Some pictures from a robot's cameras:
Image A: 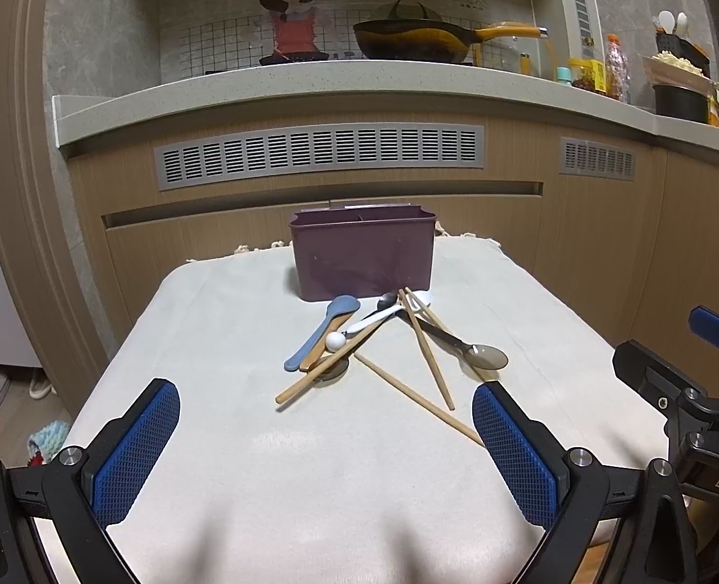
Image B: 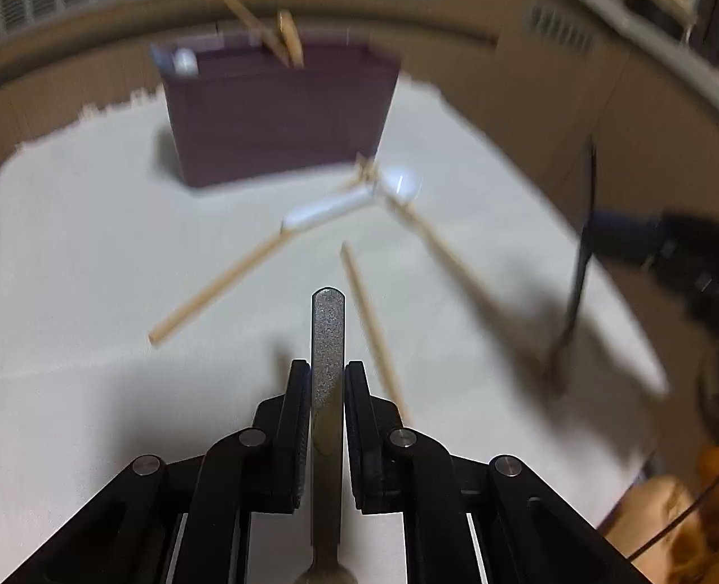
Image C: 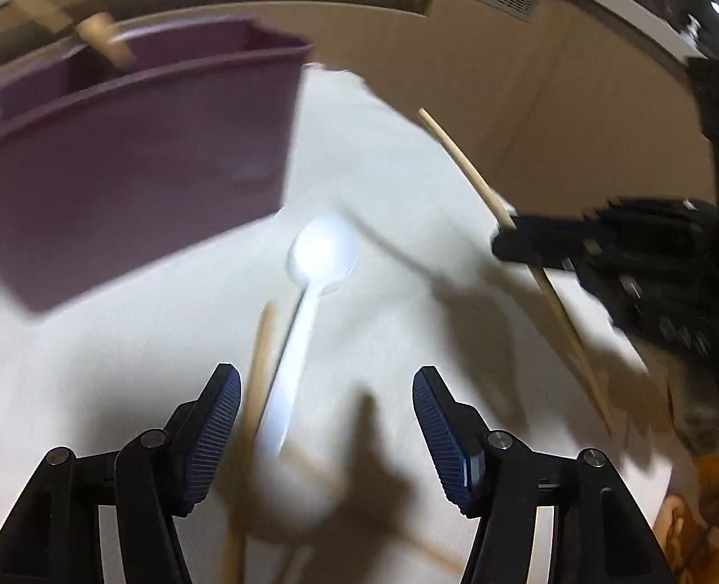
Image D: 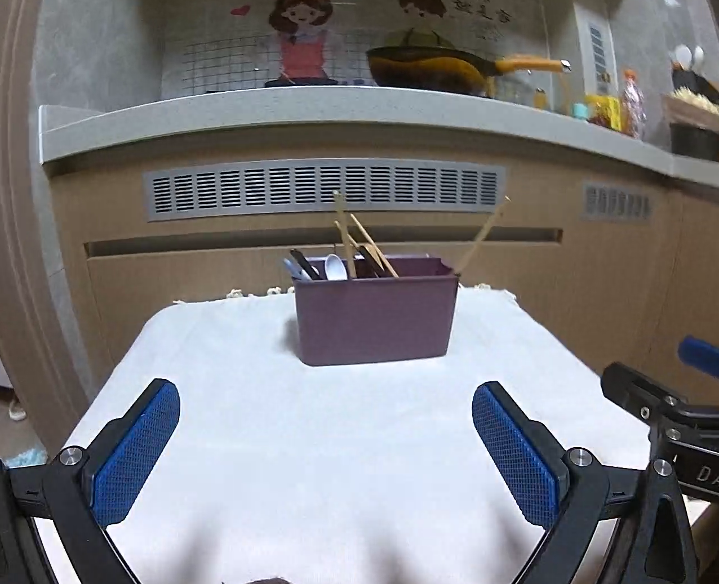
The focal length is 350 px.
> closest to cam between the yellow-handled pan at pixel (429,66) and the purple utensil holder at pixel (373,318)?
The purple utensil holder
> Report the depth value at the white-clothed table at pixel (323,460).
26.2 cm
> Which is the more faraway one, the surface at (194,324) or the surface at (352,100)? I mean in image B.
The surface at (352,100)
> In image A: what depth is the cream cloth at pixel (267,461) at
23.3 cm
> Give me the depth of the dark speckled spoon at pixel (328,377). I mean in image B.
11.9 cm
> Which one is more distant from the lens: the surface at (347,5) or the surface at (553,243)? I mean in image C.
The surface at (347,5)
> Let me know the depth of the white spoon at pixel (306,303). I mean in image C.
17.8 cm
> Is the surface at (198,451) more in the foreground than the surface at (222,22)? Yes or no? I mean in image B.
Yes
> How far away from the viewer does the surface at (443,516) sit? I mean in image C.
13.4 cm
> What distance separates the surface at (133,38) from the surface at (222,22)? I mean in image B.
10.4 cm
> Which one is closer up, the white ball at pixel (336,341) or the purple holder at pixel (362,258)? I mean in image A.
The white ball
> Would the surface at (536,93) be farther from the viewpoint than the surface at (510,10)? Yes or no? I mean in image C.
Yes
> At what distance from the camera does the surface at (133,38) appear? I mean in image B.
23.8 cm
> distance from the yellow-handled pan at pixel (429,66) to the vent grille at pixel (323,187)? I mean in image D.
39.9 cm
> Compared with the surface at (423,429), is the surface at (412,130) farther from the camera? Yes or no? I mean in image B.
Yes
